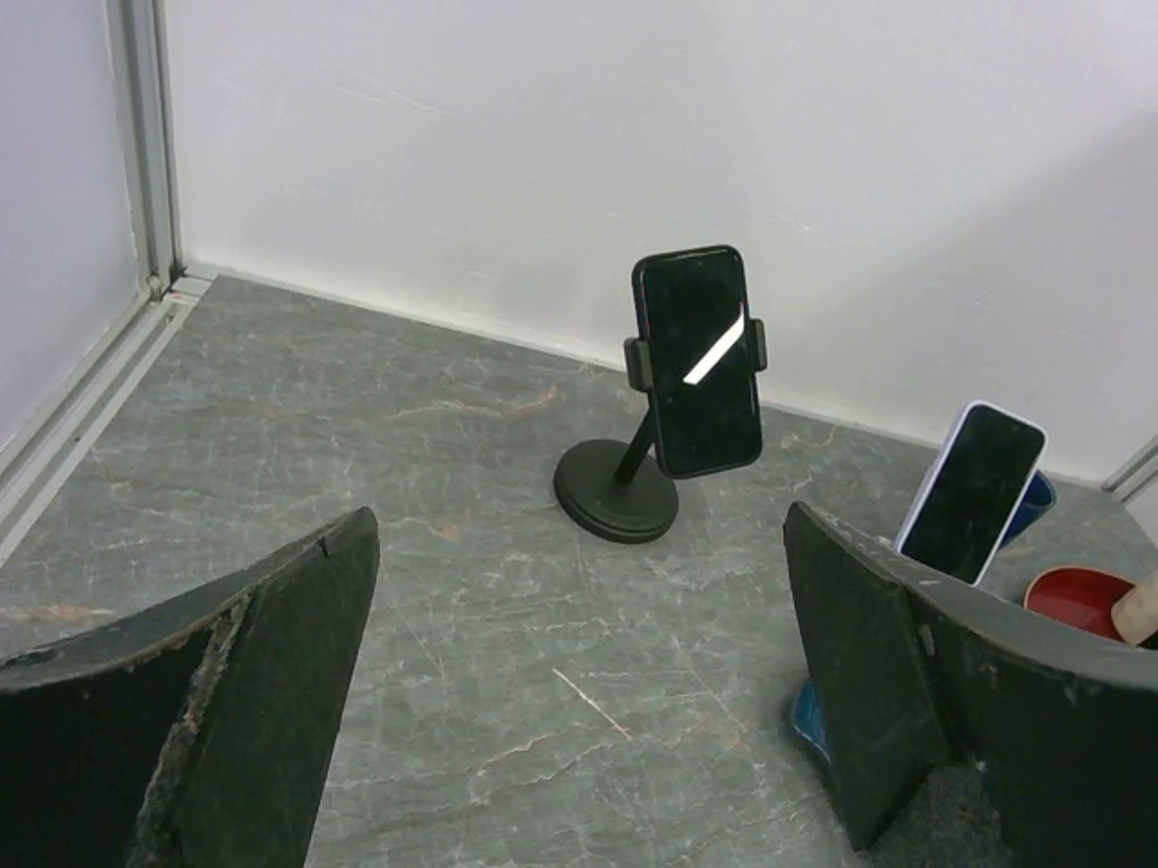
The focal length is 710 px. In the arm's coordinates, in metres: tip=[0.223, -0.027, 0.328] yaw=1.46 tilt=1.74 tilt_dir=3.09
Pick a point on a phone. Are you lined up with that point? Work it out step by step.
Phone: at (690, 290)
Going straight down, the gripper lands: below the image
Error right in the image: about 0.098 m
Error up in the image: about 0.310 m
Image right, in the arm's axes = (cos(yaw), sin(yaw)) = (cos(1.46), sin(1.46)) = (0.111, 0.994)
Image up, in the arm's axes = (-sin(yaw), cos(yaw)) = (-0.994, 0.111)
Move = error right * image right + error up * image up = 0.098 * (0.111, 0.994) + 0.310 * (-0.994, 0.111) = (-0.297, 0.132) m
Target = tip + move = (0.223, -0.027) + (-0.297, 0.132) = (-0.074, 0.105) m
Distance to move = sqrt((-0.297)^2 + 0.132^2) = 0.325 m
Lined up (within 0.02 m)? 0.325 >= 0.02, so no
